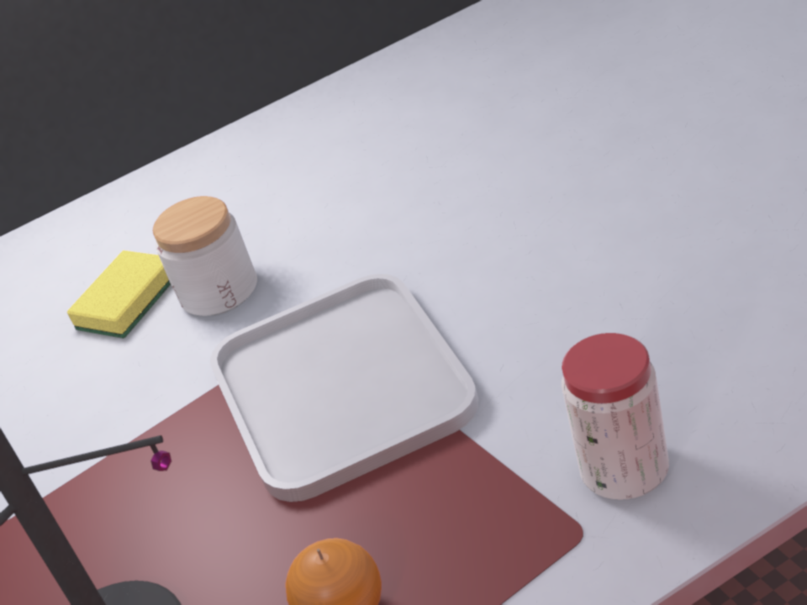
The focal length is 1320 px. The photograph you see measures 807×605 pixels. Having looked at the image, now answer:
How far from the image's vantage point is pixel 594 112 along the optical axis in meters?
1.477

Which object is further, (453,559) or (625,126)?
(625,126)

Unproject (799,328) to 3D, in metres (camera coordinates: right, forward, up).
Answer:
(0.343, 1.141, -0.023)

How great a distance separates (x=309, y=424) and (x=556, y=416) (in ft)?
0.731

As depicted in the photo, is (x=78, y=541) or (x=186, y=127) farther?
(x=186, y=127)

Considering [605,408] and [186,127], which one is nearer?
[605,408]

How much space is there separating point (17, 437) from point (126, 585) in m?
0.268

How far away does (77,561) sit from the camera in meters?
0.970

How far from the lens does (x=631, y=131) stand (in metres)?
1.431

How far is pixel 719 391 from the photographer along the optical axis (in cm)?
110.5

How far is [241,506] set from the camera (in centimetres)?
112.9

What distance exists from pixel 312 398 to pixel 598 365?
32.4 cm

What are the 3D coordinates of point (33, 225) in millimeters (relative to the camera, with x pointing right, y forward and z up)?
(-440, 1567, 91)

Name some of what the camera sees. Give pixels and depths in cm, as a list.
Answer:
- sponge (120, 295): 136.7 cm
- jar (204, 255): 129.6 cm

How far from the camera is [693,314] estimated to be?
1.185 metres

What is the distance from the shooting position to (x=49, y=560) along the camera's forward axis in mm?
952

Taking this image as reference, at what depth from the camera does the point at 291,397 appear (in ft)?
3.996

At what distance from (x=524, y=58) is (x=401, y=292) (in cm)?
45.6
